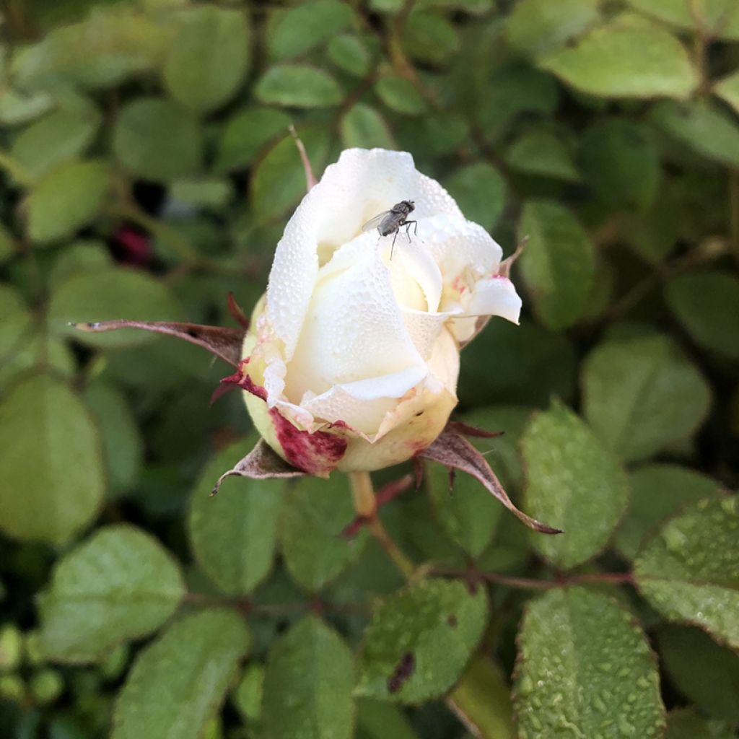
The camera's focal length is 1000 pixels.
checking depth order, the thorny stem seen at (374, 522) or the dewy white petal seen at (342, 224) nearer the camera?
Answer:
The dewy white petal
Depth to the red-tinged sepal seen at (183, 331), please.
Answer:
12.6 cm
Along the viewing direction, how far away is the fly?
Answer:
11.8 cm
Tell me the distance between the thorny stem seen at (374, 522) and the dewy white petal seen at (342, 224).
Answer:
5.6 cm
So how far is the fly seen at (394, 221) from the green leaf seen at (571, 487)?
Answer:
5.8 cm
